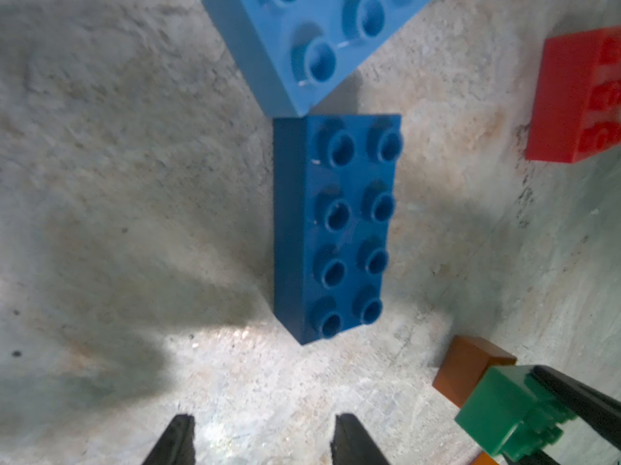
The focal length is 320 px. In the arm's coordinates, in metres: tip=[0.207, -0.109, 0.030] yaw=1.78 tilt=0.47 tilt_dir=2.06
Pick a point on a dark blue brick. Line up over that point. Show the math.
Dark blue brick: at (336, 230)
Spot straight below the gripper: (234, 372)
Error right in the picture ≈ 0.023 m
Error up in the picture ≈ 0.053 m
Picture right, in the arm's axes = (cos(yaw), sin(yaw)) = (cos(1.78), sin(1.78)) = (-0.208, 0.978)
Picture up, in the arm's axes = (-sin(yaw), cos(yaw)) = (-0.978, -0.208)
Move = error right × picture right + error up × picture up = 0.023 × (-0.208, 0.978) + 0.053 × (-0.978, -0.208) = (-0.057, 0.011) m
Goal = tip + move = (0.207, -0.109) + (-0.057, 0.011) = (0.150, -0.098) m
Distance to move = √((-0.057)² + 0.011²) = 0.058 m
Lined up before moving (within 0.02 m)? 0.058 ≥ 0.02, so no
